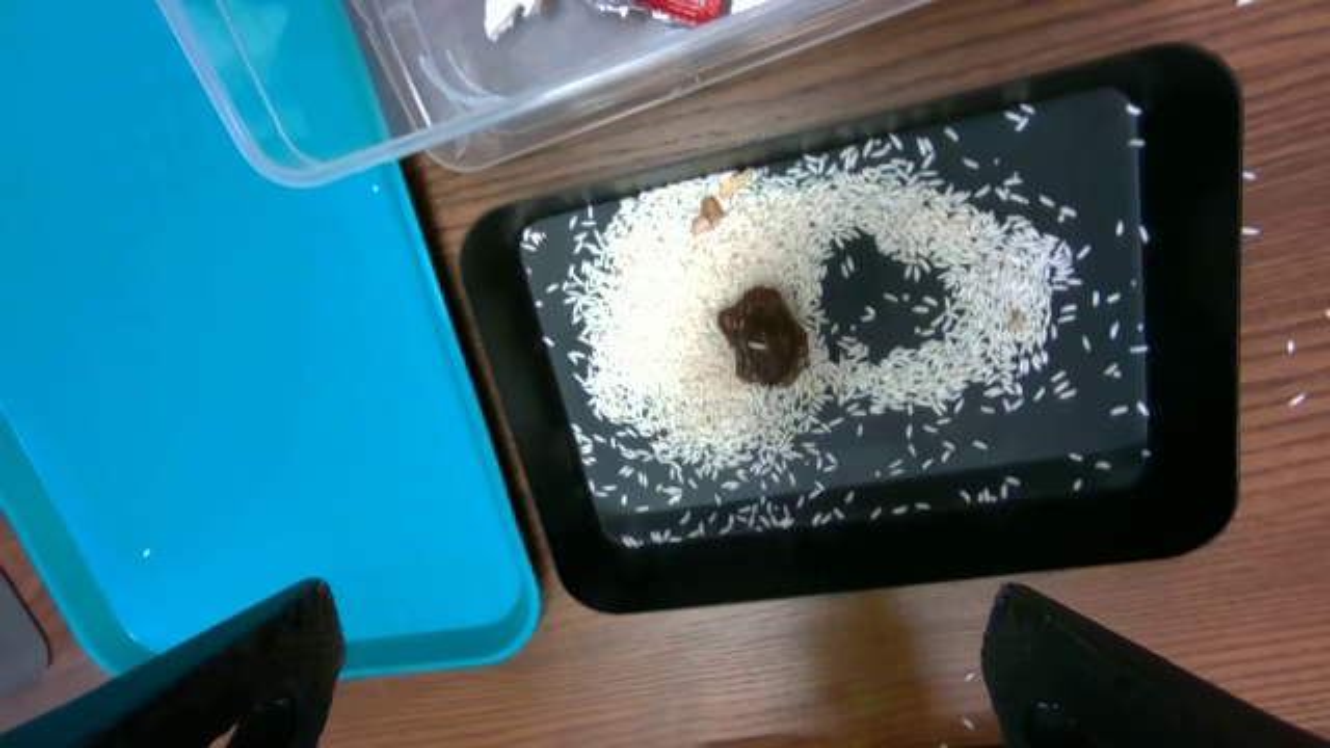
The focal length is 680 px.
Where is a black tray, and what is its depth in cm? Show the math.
Position in the image: (1144, 516)
Edge pixels: (519, 455), (1236, 283)
Apparent span = sqrt((1236 - 519)**2 + (455 - 283)**2) = 737 px
Real span ~ 28.9 cm
Distance = focal length * real span / apparent span = 680 * 28.9 / 737 = 26.7 cm
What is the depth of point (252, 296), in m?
0.33
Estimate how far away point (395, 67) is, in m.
0.28
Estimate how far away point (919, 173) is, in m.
0.26
